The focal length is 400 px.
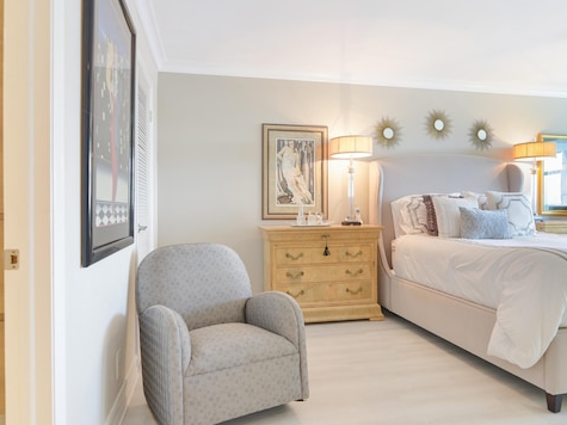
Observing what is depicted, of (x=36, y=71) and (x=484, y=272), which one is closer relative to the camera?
(x=36, y=71)

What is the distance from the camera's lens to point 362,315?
386cm

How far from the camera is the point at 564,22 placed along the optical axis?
3038mm

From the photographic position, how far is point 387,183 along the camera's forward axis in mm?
4244

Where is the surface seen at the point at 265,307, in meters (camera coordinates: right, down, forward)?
(-0.10, 0.55, 2.33)

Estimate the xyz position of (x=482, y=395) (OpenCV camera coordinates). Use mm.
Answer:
(1180, 1083, 2342)

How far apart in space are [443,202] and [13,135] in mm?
3359

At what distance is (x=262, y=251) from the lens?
415 cm

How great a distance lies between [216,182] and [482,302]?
8.61 ft

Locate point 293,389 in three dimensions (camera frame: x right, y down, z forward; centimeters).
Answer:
(5, 95, 214)

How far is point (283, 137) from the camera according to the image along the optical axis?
13.7 ft

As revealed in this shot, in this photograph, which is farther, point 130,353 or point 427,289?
point 427,289

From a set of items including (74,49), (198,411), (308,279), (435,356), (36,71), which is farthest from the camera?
(308,279)

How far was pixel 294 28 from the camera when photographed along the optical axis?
3185 mm

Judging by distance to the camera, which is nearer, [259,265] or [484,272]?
[484,272]

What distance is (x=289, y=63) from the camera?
156 inches

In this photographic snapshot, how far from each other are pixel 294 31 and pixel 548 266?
8.16 ft

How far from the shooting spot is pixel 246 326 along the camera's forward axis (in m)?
2.29

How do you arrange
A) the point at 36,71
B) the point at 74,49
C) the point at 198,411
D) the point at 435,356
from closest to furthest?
the point at 36,71 → the point at 74,49 → the point at 198,411 → the point at 435,356

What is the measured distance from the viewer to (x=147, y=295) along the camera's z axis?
2.32 meters

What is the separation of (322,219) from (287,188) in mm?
504

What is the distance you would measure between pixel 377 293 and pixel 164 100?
2901mm

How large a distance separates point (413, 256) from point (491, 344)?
1.28 m
